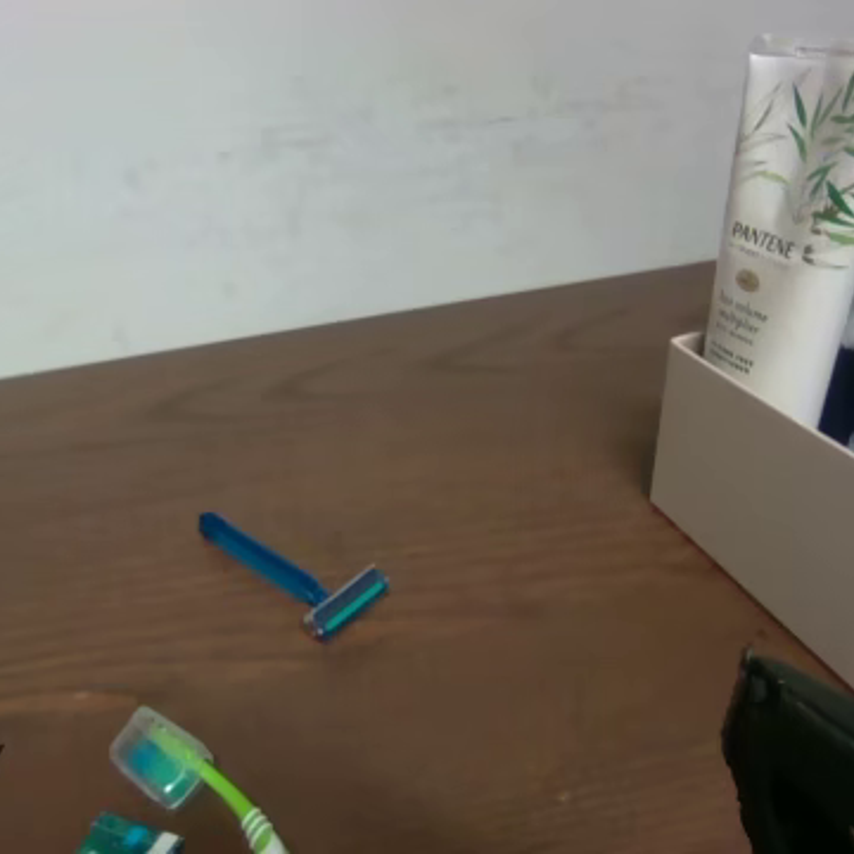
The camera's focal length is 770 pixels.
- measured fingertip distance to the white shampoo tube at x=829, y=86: 11.0 in.
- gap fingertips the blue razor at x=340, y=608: 9.6 in.
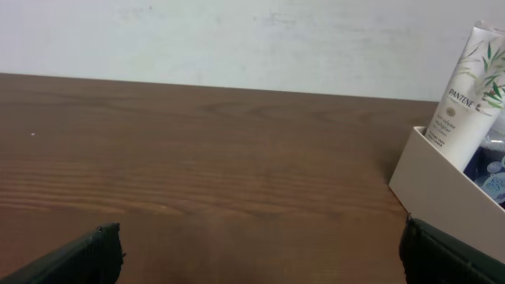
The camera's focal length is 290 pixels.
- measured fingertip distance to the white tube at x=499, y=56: 11.4 in.
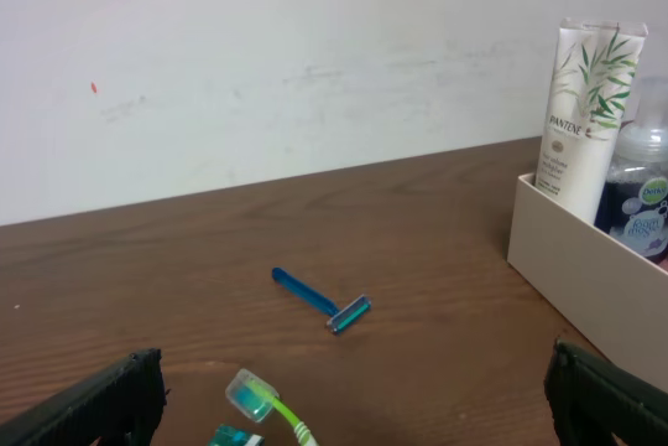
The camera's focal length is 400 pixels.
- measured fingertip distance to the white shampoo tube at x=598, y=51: 10.9 in.
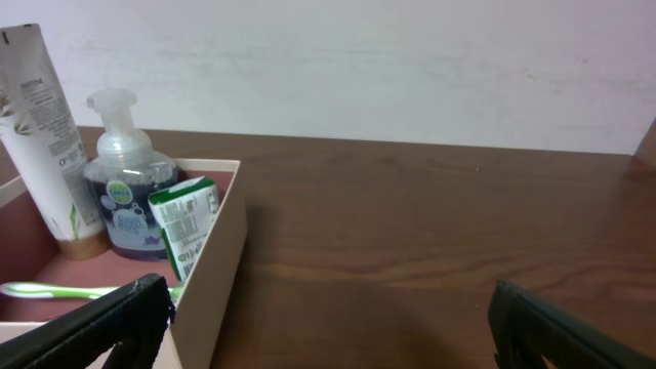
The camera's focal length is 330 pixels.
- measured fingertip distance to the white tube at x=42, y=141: 11.6 in.
